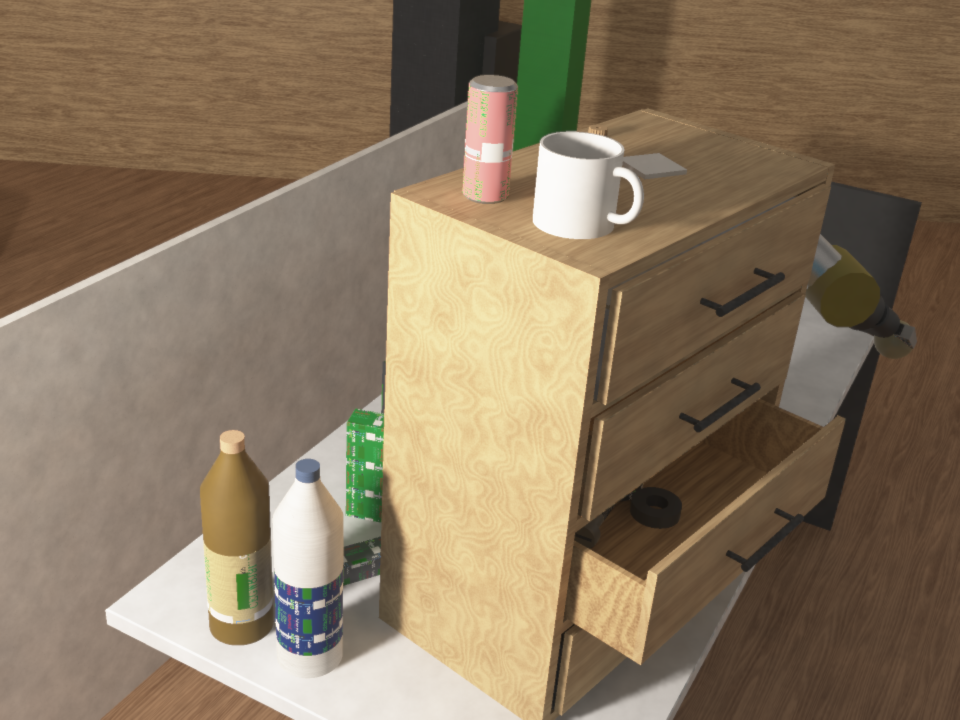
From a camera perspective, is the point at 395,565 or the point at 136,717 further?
the point at 136,717

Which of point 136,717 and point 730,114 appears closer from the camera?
point 136,717

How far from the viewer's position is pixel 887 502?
2.964m

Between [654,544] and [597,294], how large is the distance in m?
0.499

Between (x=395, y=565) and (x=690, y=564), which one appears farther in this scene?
(x=395, y=565)

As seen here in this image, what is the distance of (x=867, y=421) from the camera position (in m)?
3.313

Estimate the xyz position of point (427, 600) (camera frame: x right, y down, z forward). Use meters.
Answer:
(-0.070, 0.320, 1.506)

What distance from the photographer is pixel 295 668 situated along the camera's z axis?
148.6cm

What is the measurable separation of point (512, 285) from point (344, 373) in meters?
1.454

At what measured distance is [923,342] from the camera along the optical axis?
12.394 feet

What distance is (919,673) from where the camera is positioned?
2424 mm

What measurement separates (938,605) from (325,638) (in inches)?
67.83

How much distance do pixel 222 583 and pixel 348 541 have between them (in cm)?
29.2

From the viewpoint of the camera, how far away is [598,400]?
1.214 m

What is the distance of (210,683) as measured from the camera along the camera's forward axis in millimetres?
2267

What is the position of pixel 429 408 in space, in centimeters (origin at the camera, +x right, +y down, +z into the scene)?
(-6.1, 5.9, 136.8)

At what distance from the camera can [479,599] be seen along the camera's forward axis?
1.429 metres
